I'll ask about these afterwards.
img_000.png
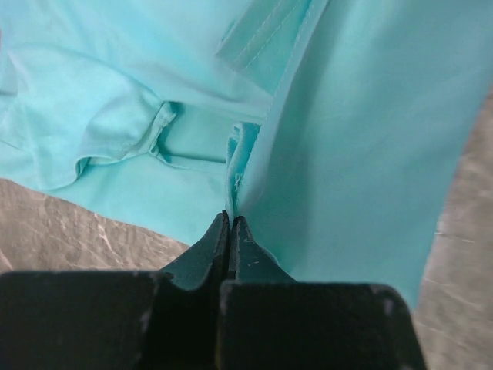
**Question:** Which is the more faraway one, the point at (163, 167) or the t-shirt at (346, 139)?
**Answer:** the point at (163, 167)

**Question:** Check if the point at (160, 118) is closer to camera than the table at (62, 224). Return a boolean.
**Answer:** true

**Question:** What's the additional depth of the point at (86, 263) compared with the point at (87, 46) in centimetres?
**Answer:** 4.2 centimeters

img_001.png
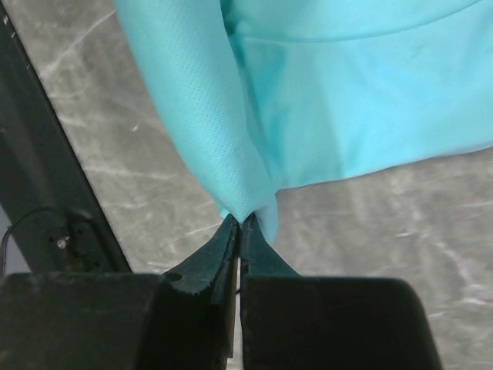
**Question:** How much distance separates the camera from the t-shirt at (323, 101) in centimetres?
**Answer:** 23.1 centimeters

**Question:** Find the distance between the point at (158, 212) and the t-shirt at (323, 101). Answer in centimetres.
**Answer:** 19.0 centimeters

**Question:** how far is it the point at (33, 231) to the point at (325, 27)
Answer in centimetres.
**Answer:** 36.2 centimeters

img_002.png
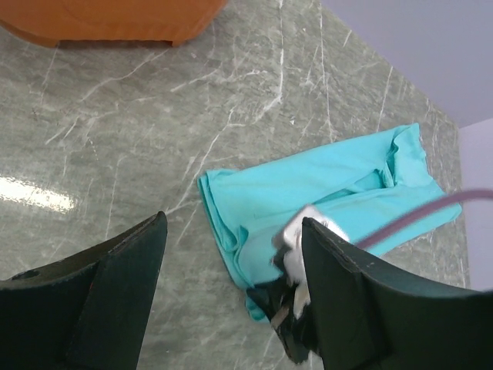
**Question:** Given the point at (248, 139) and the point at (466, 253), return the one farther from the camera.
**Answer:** the point at (466, 253)

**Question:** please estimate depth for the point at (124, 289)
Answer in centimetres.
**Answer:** 9.9 centimeters

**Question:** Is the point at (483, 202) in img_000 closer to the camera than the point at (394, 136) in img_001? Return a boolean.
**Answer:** true

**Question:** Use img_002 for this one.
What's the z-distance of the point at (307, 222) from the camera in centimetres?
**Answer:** 14.0 centimeters

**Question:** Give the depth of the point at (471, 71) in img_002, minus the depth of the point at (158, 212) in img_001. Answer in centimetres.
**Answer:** 37.6 centimeters

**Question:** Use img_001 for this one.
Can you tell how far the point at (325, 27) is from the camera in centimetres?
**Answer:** 21.5 centimeters

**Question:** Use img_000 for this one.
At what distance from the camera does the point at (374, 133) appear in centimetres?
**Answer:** 19.5 centimeters

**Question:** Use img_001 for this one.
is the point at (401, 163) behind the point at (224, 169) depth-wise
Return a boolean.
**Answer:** true

